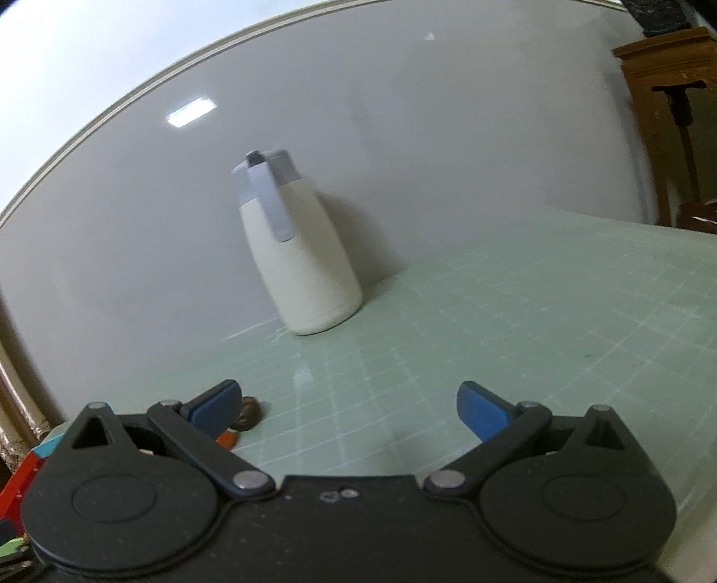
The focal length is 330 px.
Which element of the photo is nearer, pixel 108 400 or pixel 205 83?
pixel 205 83

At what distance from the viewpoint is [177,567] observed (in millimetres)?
30

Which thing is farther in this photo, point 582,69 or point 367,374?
point 582,69

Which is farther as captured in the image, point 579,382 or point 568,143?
point 568,143

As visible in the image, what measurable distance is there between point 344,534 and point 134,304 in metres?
0.662

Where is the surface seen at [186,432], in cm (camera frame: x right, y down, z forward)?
(-4.3, 3.5, 7.0)

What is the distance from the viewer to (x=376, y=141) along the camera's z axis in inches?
21.03

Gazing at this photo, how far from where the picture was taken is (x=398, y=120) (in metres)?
0.530

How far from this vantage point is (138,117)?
1.529 ft

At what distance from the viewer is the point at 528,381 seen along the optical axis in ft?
0.696

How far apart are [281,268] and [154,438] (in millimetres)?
370

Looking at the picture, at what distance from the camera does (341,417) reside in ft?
0.876

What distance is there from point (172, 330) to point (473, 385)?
0.597 metres

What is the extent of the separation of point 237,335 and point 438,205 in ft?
1.417

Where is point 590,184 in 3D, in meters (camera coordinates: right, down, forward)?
(0.526, -0.248, 0.598)

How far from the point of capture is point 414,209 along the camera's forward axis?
569 millimetres

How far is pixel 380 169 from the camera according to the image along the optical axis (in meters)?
0.546
